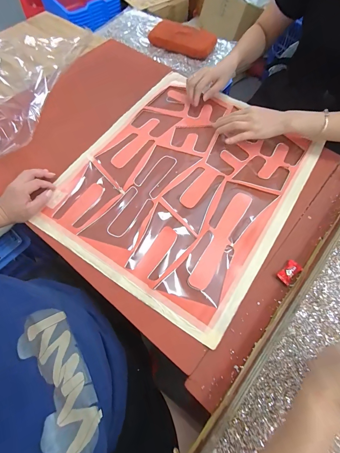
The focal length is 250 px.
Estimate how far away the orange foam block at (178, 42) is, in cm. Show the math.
Opposite edges: (151, 30), (214, 48)
Real size ≈ 26.2 cm
Apparent size = √((214 − 151)² + (48 − 30)²) = 66 px
Depth = focal length × real size / apparent size = 250 × 26.2 / 66 = 99.2 cm
